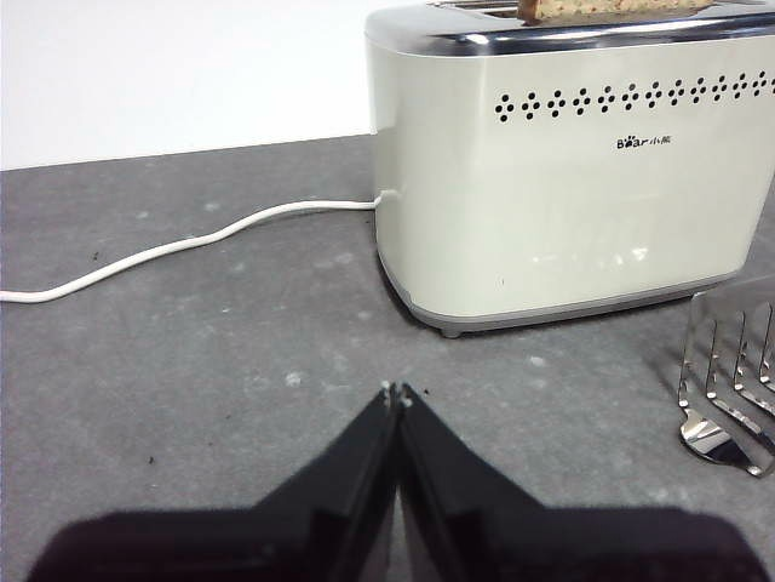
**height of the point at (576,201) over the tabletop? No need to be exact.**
It's 0.09 m up.

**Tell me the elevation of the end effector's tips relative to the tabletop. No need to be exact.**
The tips are 0.12 m up.

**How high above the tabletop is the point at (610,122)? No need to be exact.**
It's 0.13 m up.

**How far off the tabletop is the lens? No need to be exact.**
It's 0.21 m up.

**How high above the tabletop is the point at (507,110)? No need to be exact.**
Its height is 0.14 m.

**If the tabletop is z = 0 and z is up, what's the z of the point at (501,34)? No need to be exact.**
Its height is 0.18 m.

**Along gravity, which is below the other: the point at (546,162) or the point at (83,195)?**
The point at (83,195) is lower.

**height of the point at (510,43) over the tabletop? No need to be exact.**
It's 0.17 m up.

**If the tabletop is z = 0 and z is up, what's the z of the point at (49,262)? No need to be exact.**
It's 0.00 m up.

